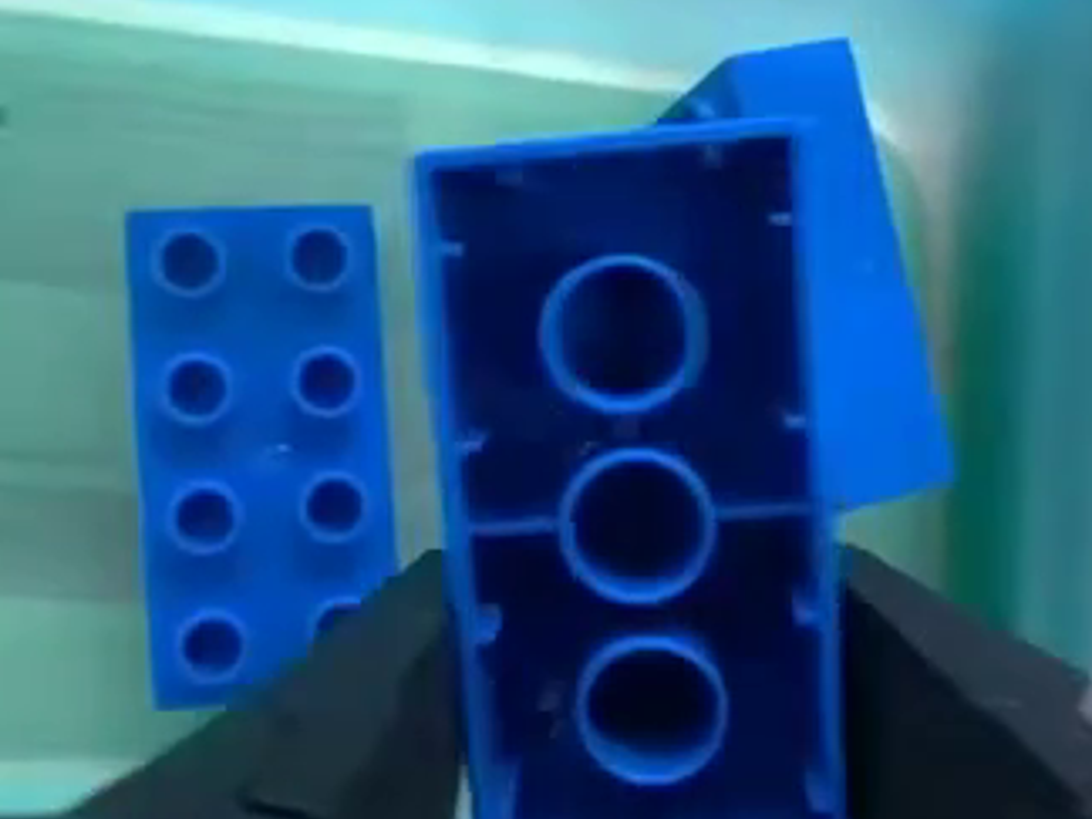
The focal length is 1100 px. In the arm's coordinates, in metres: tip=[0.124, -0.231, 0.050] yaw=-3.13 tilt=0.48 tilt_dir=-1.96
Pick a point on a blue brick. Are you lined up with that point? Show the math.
Blue brick: pixel (621, 436)
Spot straight below the gripper: (648, 591)
Gap right in the picture: about -0.009 m
Gap up in the picture: about 0.014 m
Picture right, in the arm's axes = (cos(yaw), sin(yaw)) = (cos(-3.13), sin(-3.13)) = (-1.000, -0.012)
Picture up, in the arm's axes = (-sin(yaw), cos(yaw)) = (0.012, -1.000)
Move = gap right * picture right + gap up * picture up = -0.009 * (-1.000, -0.012) + 0.014 * (0.012, -1.000) = (0.009, -0.014) m
Goal = tip + move = (0.124, -0.231) + (0.009, -0.014) = (0.133, -0.245) m
Distance to move = sqrt(0.009^2 + (-0.014)^2) = 0.017 m
Lined up (within 0.02 m)? 0.017 < 0.02, so yes
